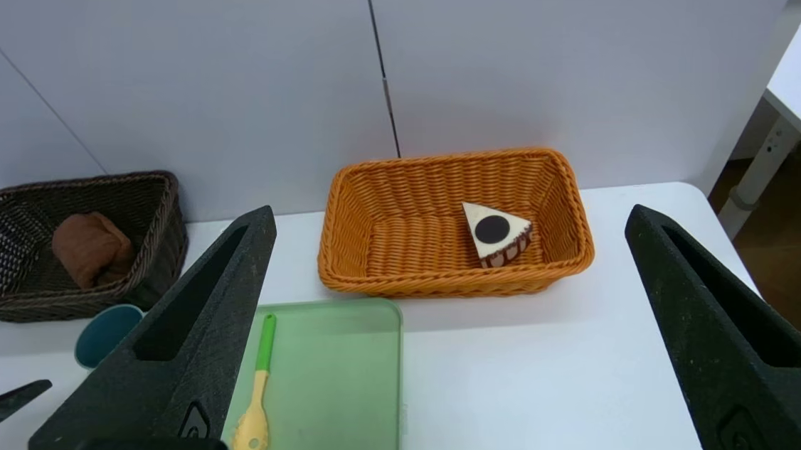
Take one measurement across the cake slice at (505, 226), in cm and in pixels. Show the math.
Physical size: about 6.7 cm
Edge pixels: (472, 237), (528, 220)
Size in the image = sqrt((528 - 472)^2 + (237 - 220)^2) = 59 px
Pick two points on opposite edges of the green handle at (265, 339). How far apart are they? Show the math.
Physical size: about 7.0 cm
Edge pixels: (261, 370), (270, 313)
Size in the image = sqrt((270 - 261)^2 + (370 - 313)^2) = 58 px
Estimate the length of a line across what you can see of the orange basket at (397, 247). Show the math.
Physical size: about 29.8 cm
Edge pixels: (322, 238), (585, 215)
Size in the image = sqrt((585 - 322)^2 + (238 - 215)^2) = 264 px
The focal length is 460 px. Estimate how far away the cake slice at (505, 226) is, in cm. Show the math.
Depth = focal length * physical size / size in the image = 460 * 6.7 / 59 = 52.2 cm
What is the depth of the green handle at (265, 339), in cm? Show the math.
Depth = focal length * physical size / size in the image = 460 * 7.0 / 58 = 55.5 cm
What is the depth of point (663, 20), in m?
0.464
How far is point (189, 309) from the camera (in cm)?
8.6
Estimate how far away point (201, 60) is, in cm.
50.2
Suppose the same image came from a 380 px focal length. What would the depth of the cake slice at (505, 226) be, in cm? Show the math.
Depth = focal length * physical size / size in the image = 380 * 6.7 / 59 = 43.2 cm
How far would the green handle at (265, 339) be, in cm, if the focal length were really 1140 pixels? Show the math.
Depth = focal length * physical size / size in the image = 1140 * 7.0 / 58 = 137.6 cm
